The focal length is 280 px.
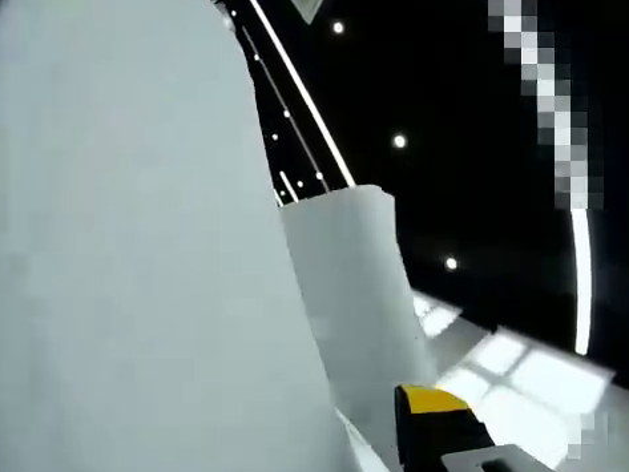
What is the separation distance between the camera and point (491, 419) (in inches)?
71.79

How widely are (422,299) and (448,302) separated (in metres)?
0.532

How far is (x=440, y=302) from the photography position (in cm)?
391.5

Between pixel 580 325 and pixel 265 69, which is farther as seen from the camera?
pixel 265 69

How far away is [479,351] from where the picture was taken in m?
2.665

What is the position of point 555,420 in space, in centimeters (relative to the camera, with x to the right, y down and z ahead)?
(204.8, 161.3, 134.0)

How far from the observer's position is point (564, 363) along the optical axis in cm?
176.3

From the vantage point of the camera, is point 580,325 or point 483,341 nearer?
point 580,325

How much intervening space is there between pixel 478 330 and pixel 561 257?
1.561m

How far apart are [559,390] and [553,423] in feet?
1.275

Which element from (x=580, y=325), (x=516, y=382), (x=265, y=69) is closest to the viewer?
(x=580, y=325)

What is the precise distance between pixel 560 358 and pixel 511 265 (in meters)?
1.215

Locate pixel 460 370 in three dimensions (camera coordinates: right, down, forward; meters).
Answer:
(1.626, 1.523, 2.597)

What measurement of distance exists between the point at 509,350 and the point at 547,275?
983 millimetres

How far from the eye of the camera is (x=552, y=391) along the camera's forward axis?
1.617 metres

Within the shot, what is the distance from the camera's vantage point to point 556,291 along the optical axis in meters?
2.006

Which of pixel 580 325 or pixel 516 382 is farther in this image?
pixel 516 382

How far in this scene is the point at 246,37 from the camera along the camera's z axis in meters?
4.449

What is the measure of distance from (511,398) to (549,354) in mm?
688

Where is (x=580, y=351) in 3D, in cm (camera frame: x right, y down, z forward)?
(232.8, 100.6, 147.0)

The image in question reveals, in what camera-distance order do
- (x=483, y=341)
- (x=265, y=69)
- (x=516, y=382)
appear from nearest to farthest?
1. (x=516, y=382)
2. (x=483, y=341)
3. (x=265, y=69)

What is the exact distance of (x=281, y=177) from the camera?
20.854 feet

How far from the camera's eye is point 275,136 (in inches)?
224.47
